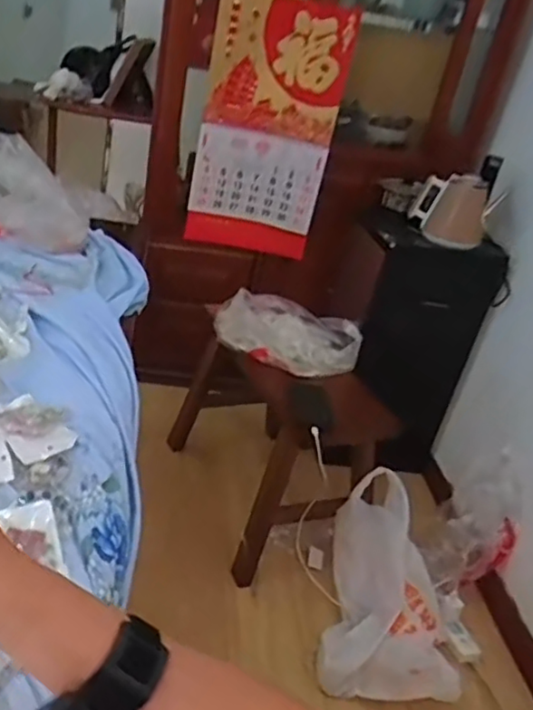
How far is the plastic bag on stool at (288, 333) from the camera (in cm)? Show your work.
Edges: (215, 311), (356, 360)
Physical span across the view ≈ 35.7 cm
Span in the image = √((356 - 215)² + (360 - 311)²) = 149 px
Focal length ≈ 640 px
Distance = focal length × physical span / span in the image = 640 × 35.7 / 149 = 153.3 cm
